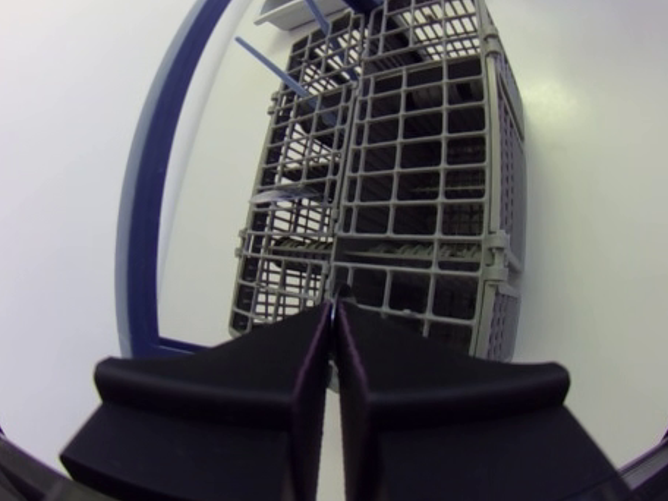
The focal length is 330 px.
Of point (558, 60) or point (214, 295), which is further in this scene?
point (214, 295)

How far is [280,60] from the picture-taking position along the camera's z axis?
1.471 ft

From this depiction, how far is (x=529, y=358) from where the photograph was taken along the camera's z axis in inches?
7.38

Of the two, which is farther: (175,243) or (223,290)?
(175,243)

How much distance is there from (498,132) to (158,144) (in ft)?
0.401

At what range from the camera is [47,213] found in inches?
15.30

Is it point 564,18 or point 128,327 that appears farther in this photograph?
point 564,18

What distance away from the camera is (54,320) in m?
0.399

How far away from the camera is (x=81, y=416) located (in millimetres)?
414

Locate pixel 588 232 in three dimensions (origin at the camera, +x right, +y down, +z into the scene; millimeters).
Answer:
(170, -9, 175)

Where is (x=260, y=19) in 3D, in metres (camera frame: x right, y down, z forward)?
(-0.116, -0.357, 0.417)

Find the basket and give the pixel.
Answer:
(421, 150)

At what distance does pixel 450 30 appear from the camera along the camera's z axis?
0.873ft

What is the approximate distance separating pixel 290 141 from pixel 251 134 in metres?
0.286

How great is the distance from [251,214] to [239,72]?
0.466 m

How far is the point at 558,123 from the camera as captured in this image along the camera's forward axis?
19.5cm

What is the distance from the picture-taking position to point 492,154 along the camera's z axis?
0.379 ft

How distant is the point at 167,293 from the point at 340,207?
1.575 feet
